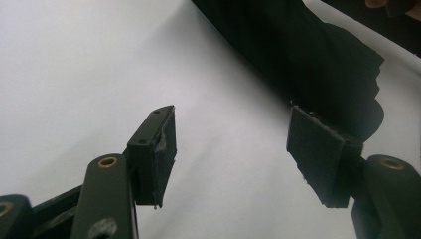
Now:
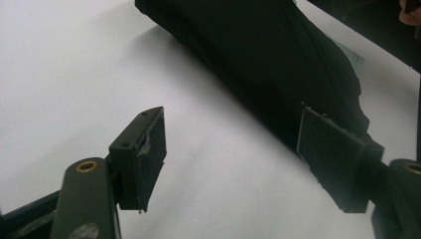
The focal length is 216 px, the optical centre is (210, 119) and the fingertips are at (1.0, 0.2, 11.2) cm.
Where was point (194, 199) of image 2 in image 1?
[202, 196]
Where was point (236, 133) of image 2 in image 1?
[245, 128]
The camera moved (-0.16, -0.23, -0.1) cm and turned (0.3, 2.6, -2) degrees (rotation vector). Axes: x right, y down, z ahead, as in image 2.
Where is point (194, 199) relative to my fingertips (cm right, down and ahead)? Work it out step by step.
Same point in image 1: (202, 196)
Lens distortion: small
Without the rotation = (202, 196) rotated by (-0.3, -2.6, 2) degrees = (189, 197)
Disparity in x = 189 - 194 = -5 px, too small to triangulate
Estimated depth ≈ 15.8 cm
Right of the camera = (x - centre x) · depth / focal length = (194 - 210) · 15.8 / 216 = -1.2 cm
Down from the camera = (y - centre y) · depth / focal length = (199 - 119) · 15.8 / 216 = 5.9 cm
Offset = (right, down, depth) - fingertips = (-1.2, 5.9, 15.8) - (1.0, 0.2, 11.2) = (-2.2, 5.7, 4.6) cm
Between the fingers? no
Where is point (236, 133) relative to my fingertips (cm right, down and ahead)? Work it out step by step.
Same point in image 1: (245, 128)
Lens distortion: small
Without the rotation = (245, 128) rotated by (-0.3, -2.6, 2) degrees = (235, 130)
Disparity in y = 130 - 133 = -3 px, too small to triangulate
Estimated depth ≈ 19.6 cm
Right of the camera = (x - centre x) · depth / focal length = (236 - 210) · 19.6 / 216 = 2.4 cm
Down from the camera = (y - centre y) · depth / focal length = (133 - 119) · 19.6 / 216 = 1.3 cm
Offset = (right, down, depth) - fingertips = (2.4, 1.3, 19.6) - (1.0, 0.2, 11.2) = (1.4, 1.1, 8.4) cm
Between the fingers? no
